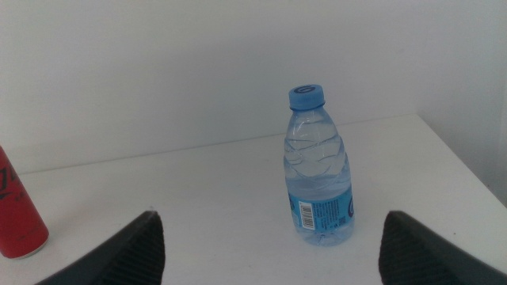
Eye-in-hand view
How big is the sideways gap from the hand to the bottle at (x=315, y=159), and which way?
2.0 inches to the right
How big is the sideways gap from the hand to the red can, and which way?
11.6 inches to the left
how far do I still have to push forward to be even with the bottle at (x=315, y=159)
8.0 inches
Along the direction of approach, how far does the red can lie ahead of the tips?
11.1 inches
